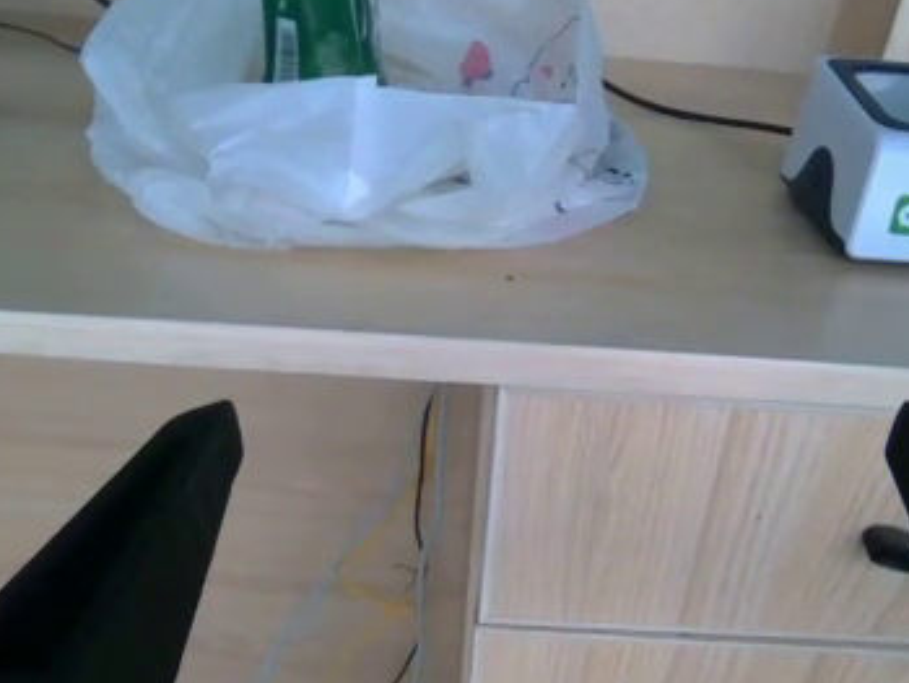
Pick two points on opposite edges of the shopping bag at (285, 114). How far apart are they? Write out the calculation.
True size ≈ 23.6 cm
Edge pixels: (92, 114), (611, 114)
Apparent size = 611 - 92 = 519 px
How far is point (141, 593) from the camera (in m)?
0.09
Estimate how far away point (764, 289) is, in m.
0.35
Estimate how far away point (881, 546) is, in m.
0.35
